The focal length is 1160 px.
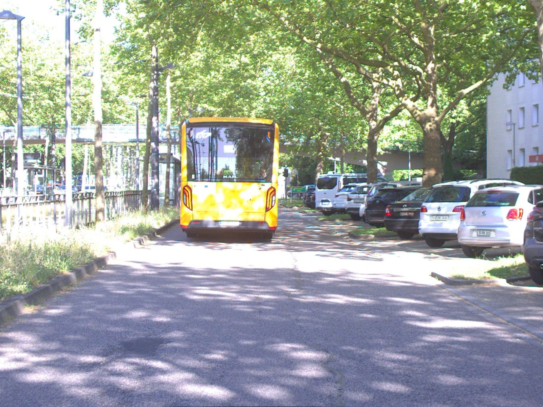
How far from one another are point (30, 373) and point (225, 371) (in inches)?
61.0

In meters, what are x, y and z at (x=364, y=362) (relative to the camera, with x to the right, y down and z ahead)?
(0.79, 1.35, 9.93)

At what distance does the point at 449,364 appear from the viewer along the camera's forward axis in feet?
32.6

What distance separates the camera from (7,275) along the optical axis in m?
14.5

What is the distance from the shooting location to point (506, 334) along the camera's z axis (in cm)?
1199

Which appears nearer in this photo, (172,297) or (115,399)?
(115,399)

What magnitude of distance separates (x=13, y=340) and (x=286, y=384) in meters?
3.23

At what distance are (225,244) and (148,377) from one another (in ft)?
62.7

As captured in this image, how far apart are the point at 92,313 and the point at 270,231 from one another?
1920 cm

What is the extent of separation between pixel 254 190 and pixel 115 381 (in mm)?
20681

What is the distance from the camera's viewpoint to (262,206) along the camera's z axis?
2947 cm

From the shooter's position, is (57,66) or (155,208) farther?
(57,66)

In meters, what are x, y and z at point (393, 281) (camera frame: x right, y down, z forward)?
(1.91, 1.22, 18.35)

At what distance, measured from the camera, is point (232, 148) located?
96.7 feet

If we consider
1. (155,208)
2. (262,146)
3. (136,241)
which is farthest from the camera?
(155,208)

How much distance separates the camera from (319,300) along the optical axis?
15.2 meters

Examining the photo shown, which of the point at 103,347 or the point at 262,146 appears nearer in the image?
the point at 103,347

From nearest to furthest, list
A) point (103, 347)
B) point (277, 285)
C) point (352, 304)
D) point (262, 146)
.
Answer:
point (103, 347)
point (352, 304)
point (277, 285)
point (262, 146)

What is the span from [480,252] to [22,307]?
13156 millimetres

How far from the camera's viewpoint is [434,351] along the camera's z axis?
422 inches

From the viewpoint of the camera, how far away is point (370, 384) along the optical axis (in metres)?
8.92

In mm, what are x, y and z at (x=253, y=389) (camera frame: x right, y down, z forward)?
(-136, 1355, 8548)

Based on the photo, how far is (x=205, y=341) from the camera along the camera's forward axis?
11.1 metres
